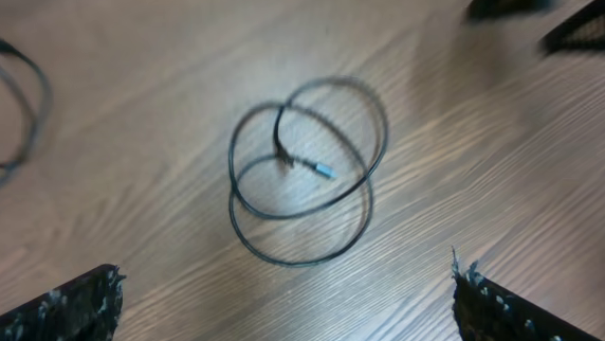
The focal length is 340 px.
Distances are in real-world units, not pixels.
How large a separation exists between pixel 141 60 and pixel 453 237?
436mm

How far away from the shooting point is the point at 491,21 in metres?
0.45

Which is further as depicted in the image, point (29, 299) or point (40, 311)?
point (29, 299)

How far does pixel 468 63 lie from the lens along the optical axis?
44.0 centimetres

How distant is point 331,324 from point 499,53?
400 mm

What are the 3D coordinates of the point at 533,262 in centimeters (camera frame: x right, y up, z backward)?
(28.5, -11.3, -43.0)

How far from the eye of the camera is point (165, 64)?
0.41 m

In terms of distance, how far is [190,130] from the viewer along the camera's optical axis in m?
0.41

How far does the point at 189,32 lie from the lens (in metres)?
0.41

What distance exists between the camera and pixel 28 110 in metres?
0.39

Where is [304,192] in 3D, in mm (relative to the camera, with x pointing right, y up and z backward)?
(2, -26, -413)

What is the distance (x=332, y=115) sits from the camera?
0.42 m

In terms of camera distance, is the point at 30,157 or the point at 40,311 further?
the point at 30,157

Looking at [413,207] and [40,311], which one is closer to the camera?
[40,311]

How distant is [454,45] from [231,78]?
28.7 cm

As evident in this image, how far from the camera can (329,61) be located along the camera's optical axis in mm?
426

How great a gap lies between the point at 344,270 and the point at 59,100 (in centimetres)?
39.5

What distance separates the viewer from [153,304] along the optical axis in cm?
39.1

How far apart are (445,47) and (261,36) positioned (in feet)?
0.77

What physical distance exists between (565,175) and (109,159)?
0.56 meters

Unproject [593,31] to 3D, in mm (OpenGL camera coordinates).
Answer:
(257, 123, -305)
